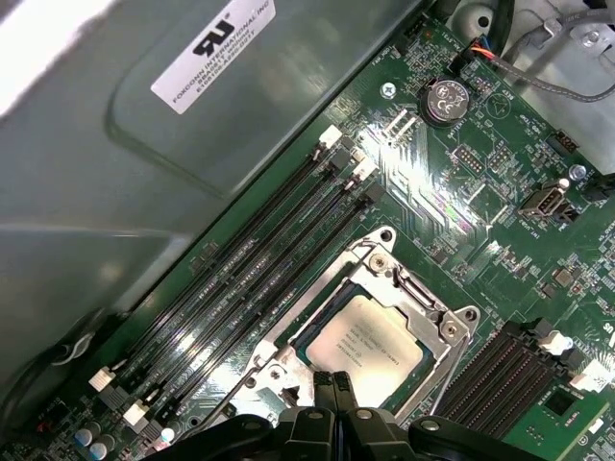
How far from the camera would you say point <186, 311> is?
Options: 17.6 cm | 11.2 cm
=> 17.6 cm
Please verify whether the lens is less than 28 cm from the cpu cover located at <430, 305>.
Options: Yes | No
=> Yes
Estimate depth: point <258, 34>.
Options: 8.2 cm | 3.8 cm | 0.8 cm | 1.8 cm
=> 8.2 cm
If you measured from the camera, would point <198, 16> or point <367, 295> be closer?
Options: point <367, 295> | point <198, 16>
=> point <198, 16>
